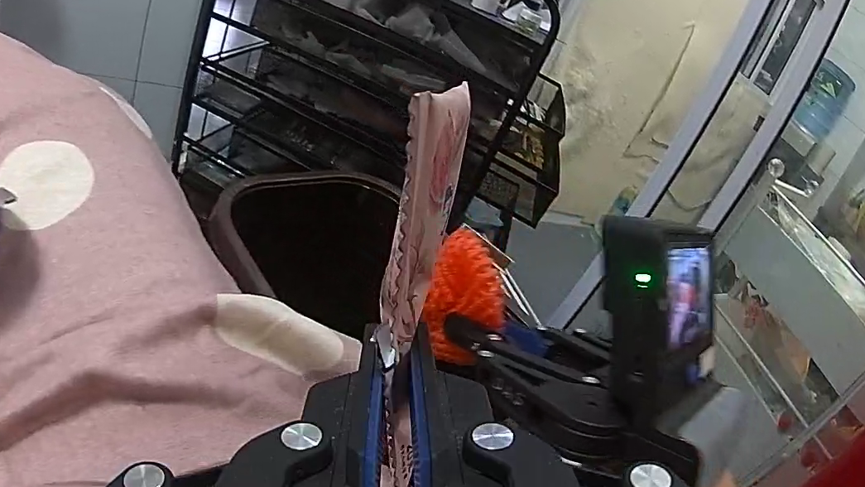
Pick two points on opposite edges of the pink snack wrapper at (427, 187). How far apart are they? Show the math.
Actual size ≈ 5.6 cm
Endpoints: (403, 352), (442, 91)
Size in pixels = √((442 - 403)² + (352 - 91)²) = 264 px
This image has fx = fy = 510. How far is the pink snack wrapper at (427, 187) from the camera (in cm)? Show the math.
Distance = focal length × actual size / size in pixels = 510 × 5.6 / 264 = 10.8 cm
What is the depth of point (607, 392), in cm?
19.6
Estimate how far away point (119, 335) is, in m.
0.18
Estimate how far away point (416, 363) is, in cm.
10.4
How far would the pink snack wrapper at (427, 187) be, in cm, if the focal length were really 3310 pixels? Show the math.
Distance = focal length × actual size / size in pixels = 3310 × 5.6 / 264 = 70.2 cm
